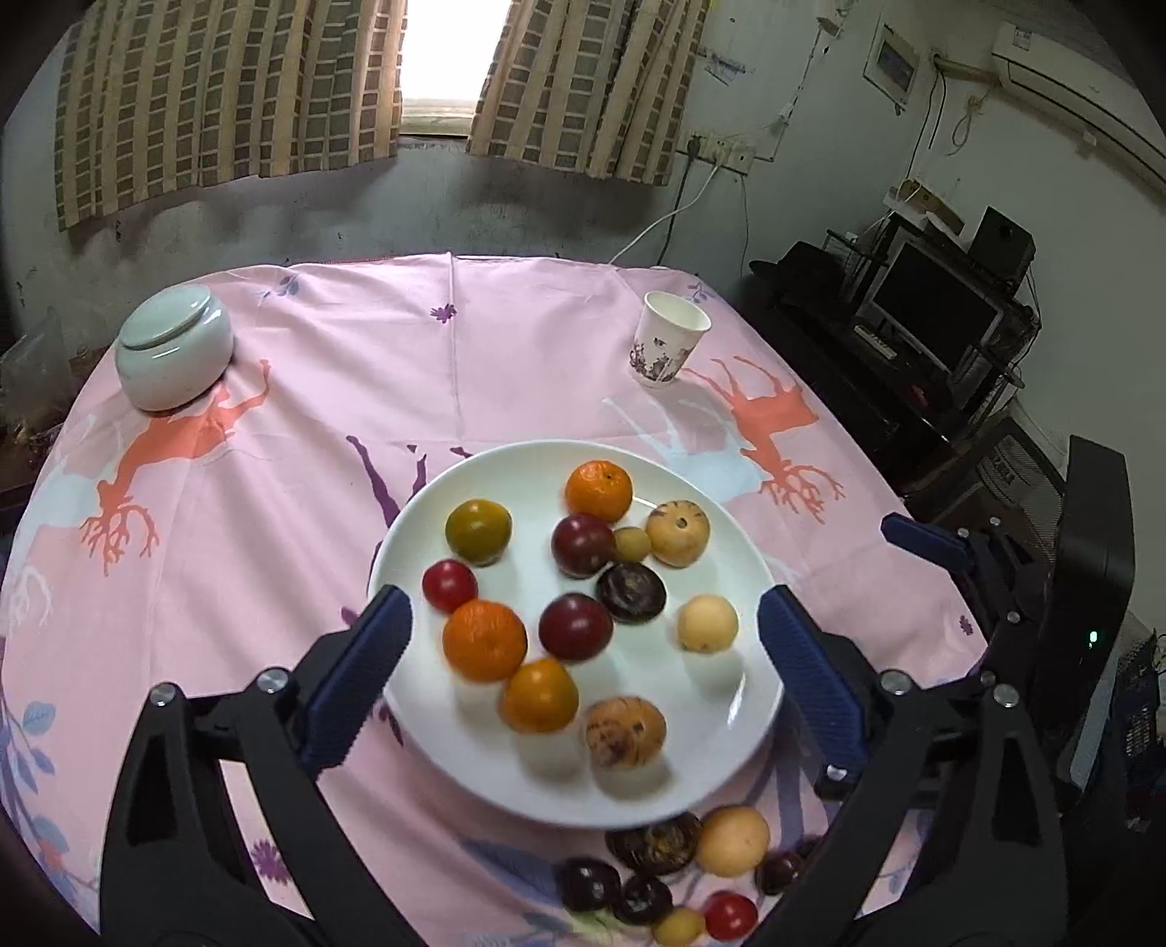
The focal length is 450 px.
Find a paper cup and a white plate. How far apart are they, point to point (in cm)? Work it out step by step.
Paper cup: at (674, 323), depth ≈ 40.3 cm
White plate: at (718, 701), depth ≈ 24.2 cm
Offset in the image plane ≈ 28.1 cm
Depth offset = 40.3 - 24.2 = 16.1 cm
Total distance = √(offset in the image plane² + depth offset²) = √(28.1² + 16.1²) = 32.4 cm
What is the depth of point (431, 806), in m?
0.169
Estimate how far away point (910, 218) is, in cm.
93.6
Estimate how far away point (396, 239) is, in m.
0.906
